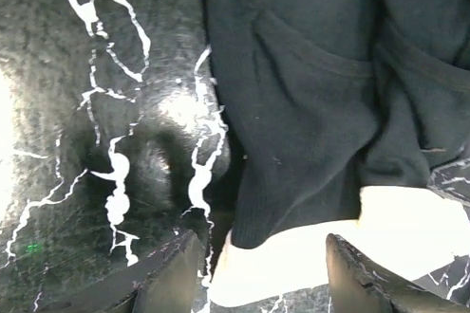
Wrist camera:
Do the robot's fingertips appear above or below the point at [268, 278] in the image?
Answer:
above
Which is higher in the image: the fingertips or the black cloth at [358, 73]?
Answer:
the black cloth at [358, 73]
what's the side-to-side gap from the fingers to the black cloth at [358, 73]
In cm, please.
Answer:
right: 4.3
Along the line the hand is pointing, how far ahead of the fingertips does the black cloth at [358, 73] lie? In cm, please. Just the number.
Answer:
7.2
